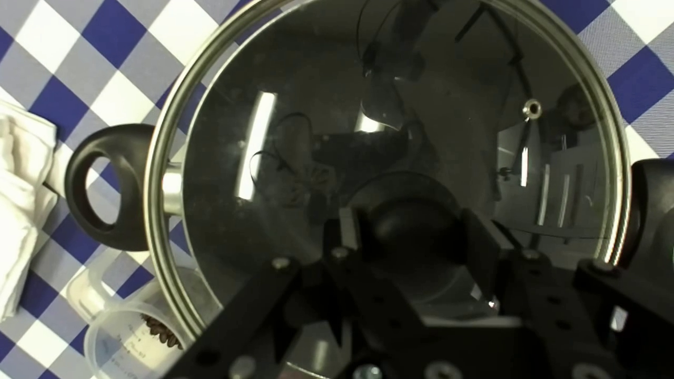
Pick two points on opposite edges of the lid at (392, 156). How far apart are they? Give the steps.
Real size ≈ 24.9 cm
Edges: (147, 172), (623, 142)
Size in pixels = sqrt((623 - 147)^2 + (172 - 142)^2) = 477 px
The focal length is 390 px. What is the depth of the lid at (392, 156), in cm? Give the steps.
Depth = focal length * real size / size in pixels = 390 * 24.9 / 477 = 20.4 cm
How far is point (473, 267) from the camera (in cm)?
15.5
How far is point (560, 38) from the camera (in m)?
0.192
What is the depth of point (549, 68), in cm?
19.7
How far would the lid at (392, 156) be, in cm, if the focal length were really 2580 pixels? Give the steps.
Depth = focal length * real size / size in pixels = 2580 * 24.9 / 477 = 134.7 cm
